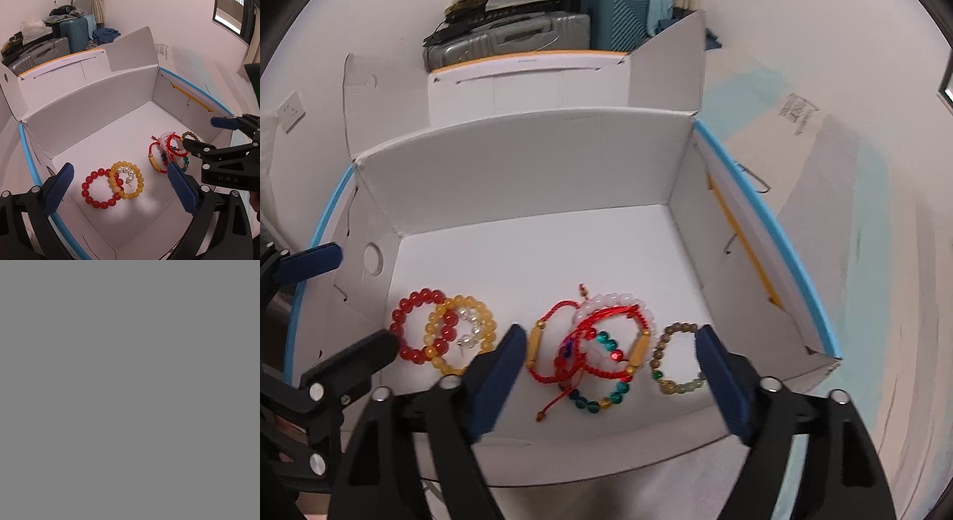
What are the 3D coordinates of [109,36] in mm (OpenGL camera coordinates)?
(-144, 764, -773)

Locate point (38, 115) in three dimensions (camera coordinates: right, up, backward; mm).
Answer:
(-137, 23, -148)

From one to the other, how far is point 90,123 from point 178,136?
8.00 inches

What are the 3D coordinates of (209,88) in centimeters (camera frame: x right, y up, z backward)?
(43.7, 22.3, -53.7)

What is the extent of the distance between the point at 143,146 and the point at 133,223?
16.2cm

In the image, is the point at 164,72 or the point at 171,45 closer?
the point at 164,72

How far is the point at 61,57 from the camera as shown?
0.313 m

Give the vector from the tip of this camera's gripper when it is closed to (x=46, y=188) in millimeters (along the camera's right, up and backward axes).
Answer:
(-46, -4, 66)

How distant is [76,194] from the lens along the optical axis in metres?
0.183

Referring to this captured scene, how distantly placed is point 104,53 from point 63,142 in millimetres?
382

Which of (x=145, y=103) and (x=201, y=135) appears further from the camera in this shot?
(x=145, y=103)

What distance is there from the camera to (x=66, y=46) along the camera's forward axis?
55.4 centimetres

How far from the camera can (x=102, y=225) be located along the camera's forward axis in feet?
0.512

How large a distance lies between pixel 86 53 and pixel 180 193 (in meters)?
0.475

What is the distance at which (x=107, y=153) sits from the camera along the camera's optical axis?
0.247 meters

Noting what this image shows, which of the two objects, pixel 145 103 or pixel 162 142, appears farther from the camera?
pixel 145 103

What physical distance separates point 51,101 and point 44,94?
228mm

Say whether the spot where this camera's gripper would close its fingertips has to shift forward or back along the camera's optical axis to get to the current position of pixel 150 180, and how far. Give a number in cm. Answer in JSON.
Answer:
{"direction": "forward", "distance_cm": 8.9}

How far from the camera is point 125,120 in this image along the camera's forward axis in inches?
12.26

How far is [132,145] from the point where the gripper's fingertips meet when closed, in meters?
0.137

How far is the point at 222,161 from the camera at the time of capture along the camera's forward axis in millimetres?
91

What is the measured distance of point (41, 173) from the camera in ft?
0.354

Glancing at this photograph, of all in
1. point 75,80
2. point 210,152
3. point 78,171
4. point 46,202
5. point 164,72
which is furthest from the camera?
point 75,80

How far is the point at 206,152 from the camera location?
11.4 centimetres

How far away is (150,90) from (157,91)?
0.077 feet

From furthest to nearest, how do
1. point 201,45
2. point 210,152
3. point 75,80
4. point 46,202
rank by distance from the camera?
point 201,45, point 75,80, point 210,152, point 46,202

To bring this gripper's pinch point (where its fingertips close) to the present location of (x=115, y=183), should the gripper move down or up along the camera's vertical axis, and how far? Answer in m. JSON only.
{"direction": "down", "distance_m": 0.054}
